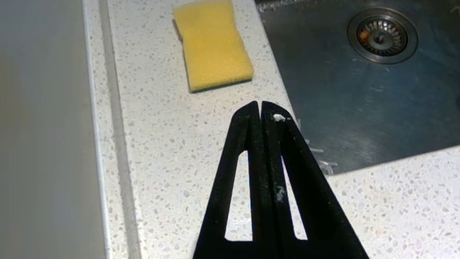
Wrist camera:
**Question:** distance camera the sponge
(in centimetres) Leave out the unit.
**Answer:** 39.1

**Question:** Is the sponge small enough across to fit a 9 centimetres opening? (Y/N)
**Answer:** Y

